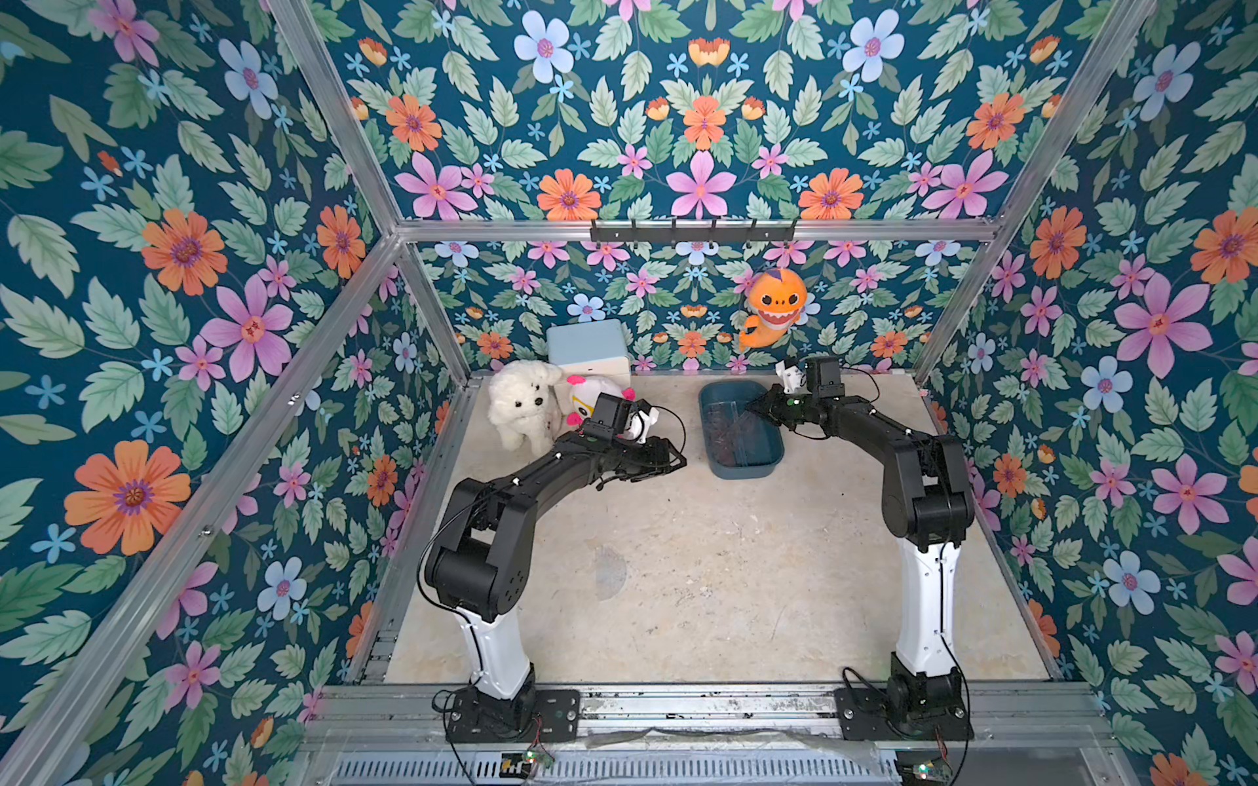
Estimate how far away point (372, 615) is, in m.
0.904
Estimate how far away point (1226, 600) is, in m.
0.591
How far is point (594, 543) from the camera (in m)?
0.945
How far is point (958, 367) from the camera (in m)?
1.116
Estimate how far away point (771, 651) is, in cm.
82.2
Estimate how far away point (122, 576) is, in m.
0.501
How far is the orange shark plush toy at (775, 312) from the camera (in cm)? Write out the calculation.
Opposite edges: (752, 307), (798, 316)
Actual span: about 10.1 cm
Span in pixels = sqrt((798 - 752)^2 + (316 - 307)^2) = 47 px
Focal length: about 480 px
Distance from the camera = focal length * actual span / span in pixels = 480 * 10.1 / 47 = 103.1 cm
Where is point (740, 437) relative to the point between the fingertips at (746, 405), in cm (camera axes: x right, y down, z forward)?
-0.6, 7.2, 4.5
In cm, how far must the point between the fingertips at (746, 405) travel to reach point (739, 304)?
24.3
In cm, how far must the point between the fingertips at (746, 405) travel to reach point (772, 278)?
27.2
